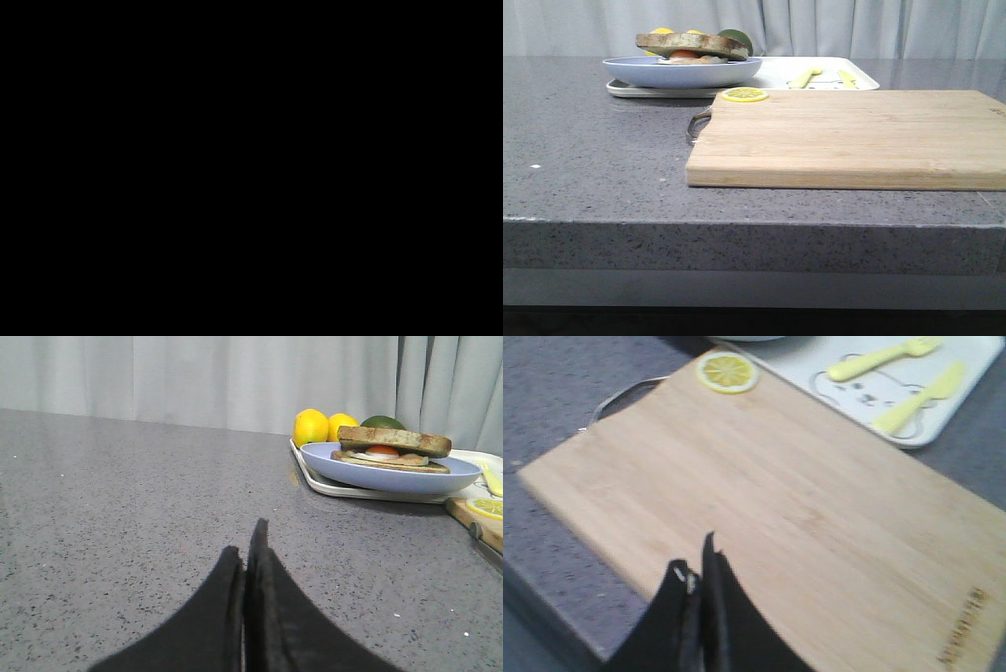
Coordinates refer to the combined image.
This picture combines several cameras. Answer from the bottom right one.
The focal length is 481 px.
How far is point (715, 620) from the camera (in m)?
0.09
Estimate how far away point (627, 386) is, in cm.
45.6
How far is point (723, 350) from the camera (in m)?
0.48
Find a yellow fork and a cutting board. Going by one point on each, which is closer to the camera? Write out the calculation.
Yellow fork: pixel (882, 356), depth ≈ 51.1 cm
Cutting board: pixel (791, 504), depth ≈ 36.4 cm
Compare the depths: 36.4 < 51.1
Closer: cutting board
